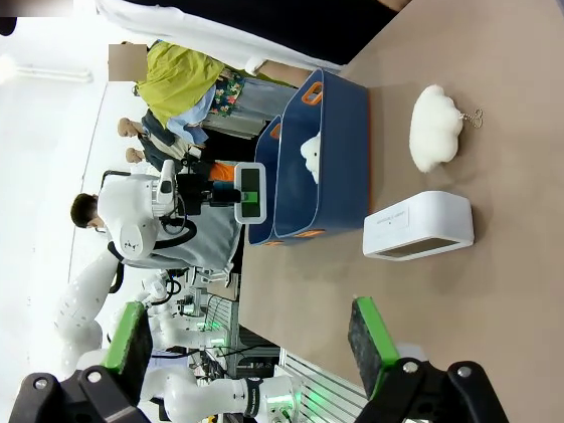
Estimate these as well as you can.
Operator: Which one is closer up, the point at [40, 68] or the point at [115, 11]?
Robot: the point at [115, 11]
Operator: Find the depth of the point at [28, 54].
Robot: roughly 363.3 cm
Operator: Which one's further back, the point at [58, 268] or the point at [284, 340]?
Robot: the point at [58, 268]
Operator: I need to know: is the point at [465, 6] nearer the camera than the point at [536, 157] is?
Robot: no
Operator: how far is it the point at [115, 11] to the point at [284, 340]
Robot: roughly 84.5 cm
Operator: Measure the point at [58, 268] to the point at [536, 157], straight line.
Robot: roughly 475.6 cm
